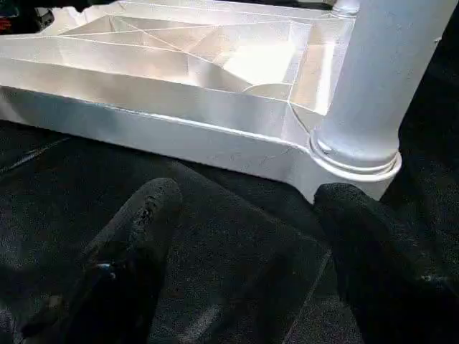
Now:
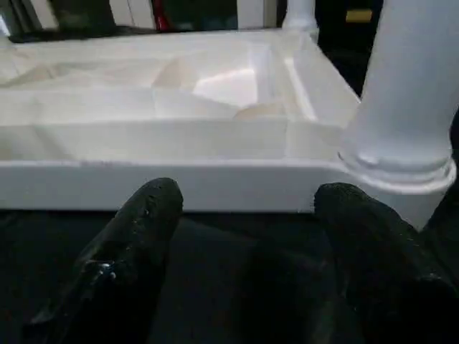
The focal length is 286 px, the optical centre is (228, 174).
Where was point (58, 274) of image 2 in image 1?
[87, 185]
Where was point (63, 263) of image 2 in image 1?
[92, 178]
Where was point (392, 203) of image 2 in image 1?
hidden
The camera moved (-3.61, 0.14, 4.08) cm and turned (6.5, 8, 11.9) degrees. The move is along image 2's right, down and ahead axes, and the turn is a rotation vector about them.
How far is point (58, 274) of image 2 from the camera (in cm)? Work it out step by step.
Same point in image 1: (87, 185)
Lens distortion: small
With the camera's turn undone = (87, 185) rotated by (-6.5, -8, -11.9) degrees = (40, 256)
Shift in x = 40 − 58 = -18 px
Pixels from centre = 40 − 228 = -188 px
Depth = (focal length × move right − pixels from centre × move ahead) / shift = (286 × (-3.61) − (-188) × 4.08) / (-18) = (-1032.46 − (-767.04)) / (-18) = -265.42 / (-18) = 14.7 cm
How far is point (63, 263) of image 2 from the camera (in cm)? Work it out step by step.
Same point in image 1: (92, 178)
Lens distortion: small
With the camera's turn undone = (92, 178) rotated by (-6.5, -8, -11.9) degrees = (45, 247)
Shift in x = 45 − 63 = -18 px
Pixels from centre = 45 − 228 = -183 px
Depth = (focal length × move right − pixels from centre × move ahead) / shift = (286 × (-3.61) − (-183) × 4.08) / (-18) = (-1032.46 − (-746.64)) / (-18) = -285.82 / (-18) = 15.9 cm
